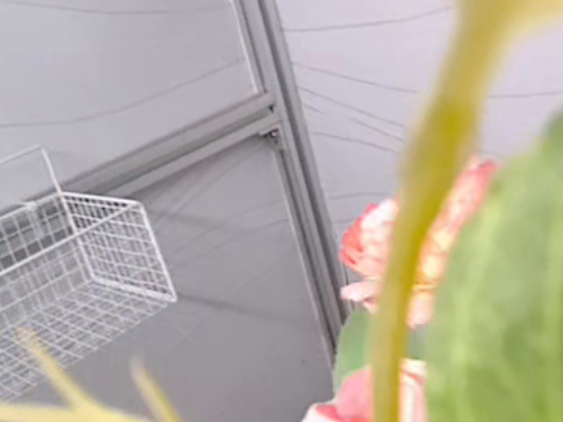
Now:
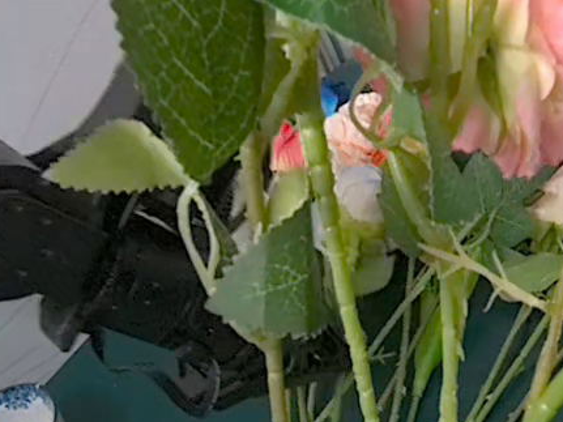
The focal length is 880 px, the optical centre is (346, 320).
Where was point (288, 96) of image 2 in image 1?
moved
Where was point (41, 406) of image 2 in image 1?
out of view
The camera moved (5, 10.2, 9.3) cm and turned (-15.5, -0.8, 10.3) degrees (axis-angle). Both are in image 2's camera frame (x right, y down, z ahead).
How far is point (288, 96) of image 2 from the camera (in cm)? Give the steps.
Match in image 1: it moved, so can't triangulate
Estimated depth ~ 20.0 cm
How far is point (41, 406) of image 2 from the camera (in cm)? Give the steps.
Match in image 1: out of view, so can't triangulate
Estimated depth ~ 72.2 cm
